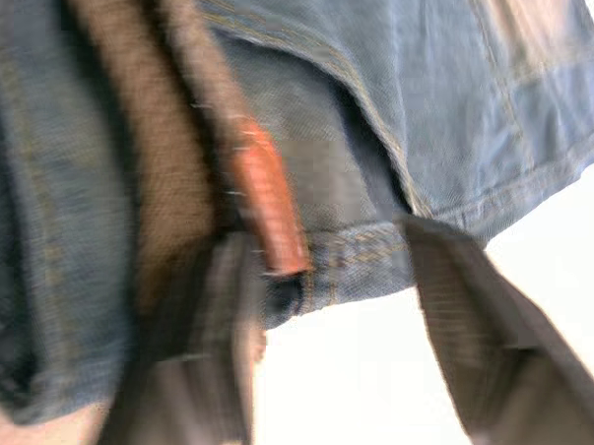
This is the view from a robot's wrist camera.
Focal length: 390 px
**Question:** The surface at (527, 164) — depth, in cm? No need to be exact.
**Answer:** Roughly 20 cm

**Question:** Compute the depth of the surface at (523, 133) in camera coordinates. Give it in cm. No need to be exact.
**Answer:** Roughly 20 cm

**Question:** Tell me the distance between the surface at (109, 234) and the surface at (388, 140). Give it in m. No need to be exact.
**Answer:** Roughly 0.10 m

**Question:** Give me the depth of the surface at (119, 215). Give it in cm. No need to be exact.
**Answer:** Roughly 8 cm

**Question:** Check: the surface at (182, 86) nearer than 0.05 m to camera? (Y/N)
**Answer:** N

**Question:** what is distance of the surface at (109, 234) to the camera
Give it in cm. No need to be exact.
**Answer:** Roughly 8 cm

